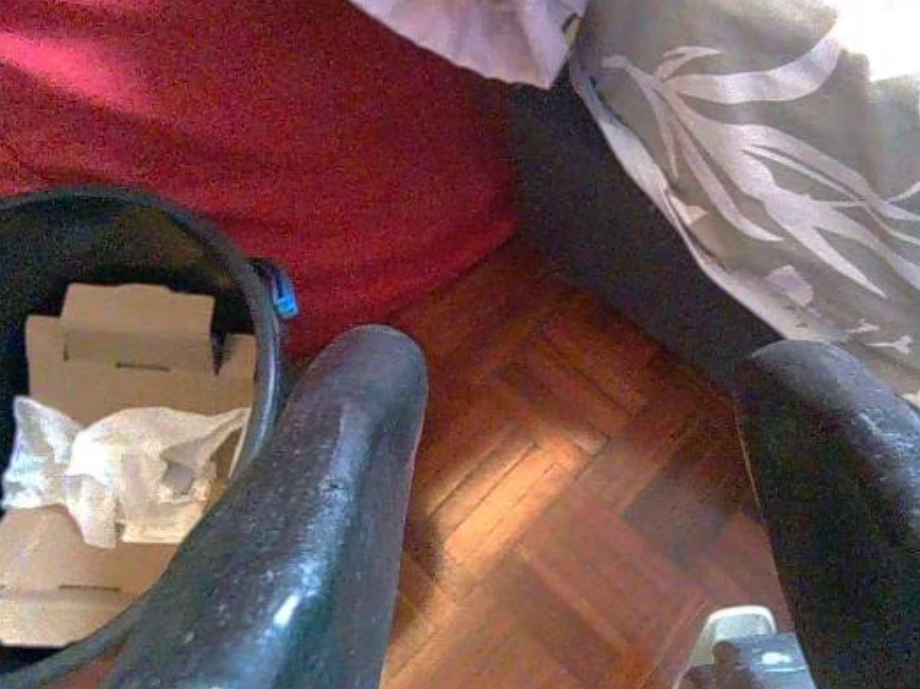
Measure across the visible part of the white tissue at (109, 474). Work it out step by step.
Real span ~ 14.4 cm
Opposite edges: (8, 469), (212, 480)
Span in the image = sqrt((212 - 8)**2 + (480 - 469)**2) = 204 px
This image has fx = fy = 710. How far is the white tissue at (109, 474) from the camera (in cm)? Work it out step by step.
Depth = focal length * real span / span in the image = 710 * 14.4 / 204 = 50.1 cm
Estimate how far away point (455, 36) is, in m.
0.422
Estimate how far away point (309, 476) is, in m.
0.064
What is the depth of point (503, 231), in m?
0.703
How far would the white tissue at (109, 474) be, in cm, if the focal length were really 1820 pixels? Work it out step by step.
Depth = focal length * real span / span in the image = 1820 * 14.4 / 204 = 128.5 cm
